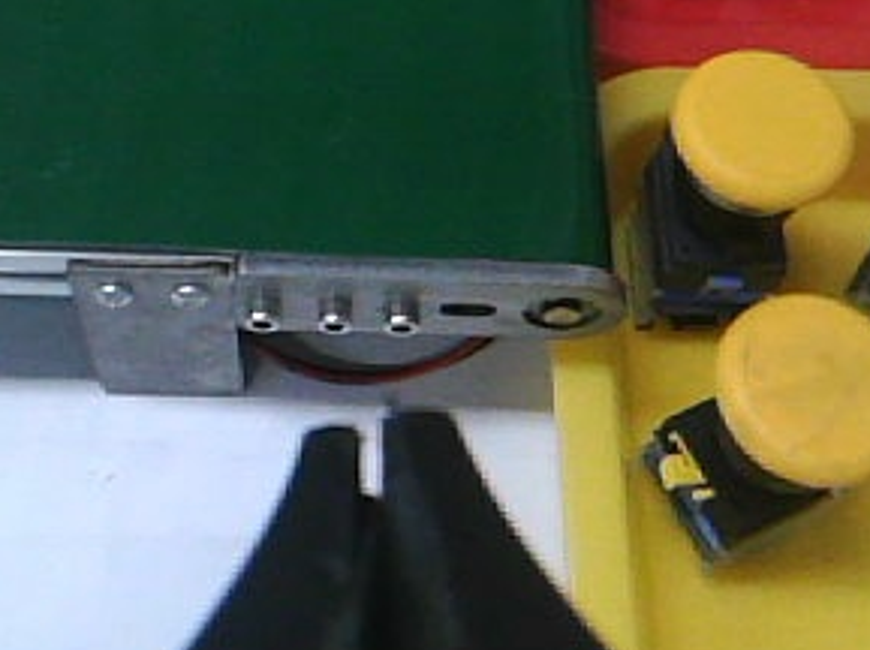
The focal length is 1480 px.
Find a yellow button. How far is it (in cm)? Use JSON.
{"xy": [814, 383], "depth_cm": 28.2}
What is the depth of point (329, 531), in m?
0.09
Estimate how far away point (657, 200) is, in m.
0.35
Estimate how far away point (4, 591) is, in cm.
33.2
